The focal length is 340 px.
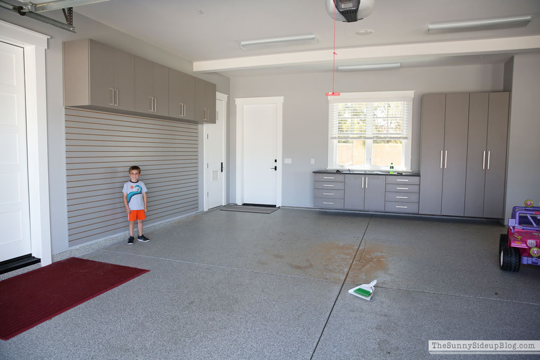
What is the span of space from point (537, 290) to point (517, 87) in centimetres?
405

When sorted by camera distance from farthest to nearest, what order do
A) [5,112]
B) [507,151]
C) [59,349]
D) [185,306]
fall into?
1. [507,151]
2. [5,112]
3. [185,306]
4. [59,349]

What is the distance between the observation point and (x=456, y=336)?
2438 millimetres

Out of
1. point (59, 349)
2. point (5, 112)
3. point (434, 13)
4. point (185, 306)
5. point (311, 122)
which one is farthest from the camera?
point (311, 122)

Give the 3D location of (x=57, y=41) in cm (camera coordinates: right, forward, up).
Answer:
(-245, 396, 161)

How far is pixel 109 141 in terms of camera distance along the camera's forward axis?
469 centimetres

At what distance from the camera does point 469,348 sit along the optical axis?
90.8 inches

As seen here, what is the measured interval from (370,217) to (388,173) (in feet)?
3.12

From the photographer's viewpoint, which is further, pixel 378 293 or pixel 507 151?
pixel 507 151

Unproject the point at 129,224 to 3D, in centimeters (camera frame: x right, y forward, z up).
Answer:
(-200, 490, -63)

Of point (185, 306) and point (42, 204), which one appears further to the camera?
point (42, 204)

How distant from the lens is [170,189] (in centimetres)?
599

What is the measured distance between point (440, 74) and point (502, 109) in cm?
128

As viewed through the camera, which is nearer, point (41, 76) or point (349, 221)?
point (41, 76)

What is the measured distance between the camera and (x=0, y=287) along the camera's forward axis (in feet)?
10.7

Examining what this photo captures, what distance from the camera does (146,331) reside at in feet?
8.23

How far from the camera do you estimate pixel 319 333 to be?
2.50 meters

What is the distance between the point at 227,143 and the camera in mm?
7879

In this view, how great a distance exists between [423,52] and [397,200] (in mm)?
2699

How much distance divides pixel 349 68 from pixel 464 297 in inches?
186

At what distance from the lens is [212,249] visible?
14.9ft

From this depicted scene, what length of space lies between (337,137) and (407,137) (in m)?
1.39

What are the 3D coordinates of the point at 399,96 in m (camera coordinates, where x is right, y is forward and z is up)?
(2.59, 6.85, 1.68)
